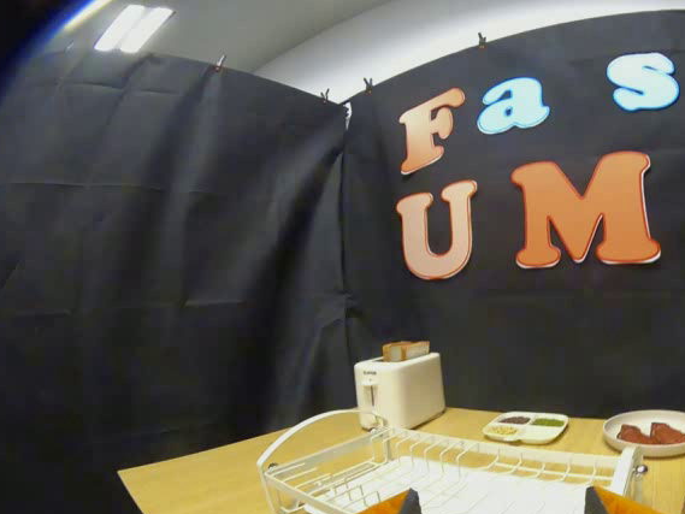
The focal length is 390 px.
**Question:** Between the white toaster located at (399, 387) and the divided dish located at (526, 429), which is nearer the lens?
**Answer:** the divided dish

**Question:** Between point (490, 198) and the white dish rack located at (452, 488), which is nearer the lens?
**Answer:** the white dish rack located at (452, 488)

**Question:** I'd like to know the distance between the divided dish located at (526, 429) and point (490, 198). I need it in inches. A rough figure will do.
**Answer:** roughly 27 in

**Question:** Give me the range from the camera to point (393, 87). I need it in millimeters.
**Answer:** roughly 1445 mm

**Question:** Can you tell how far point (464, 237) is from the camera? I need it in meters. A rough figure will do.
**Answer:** roughly 1.05 m

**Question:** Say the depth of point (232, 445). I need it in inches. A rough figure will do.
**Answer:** roughly 28 in

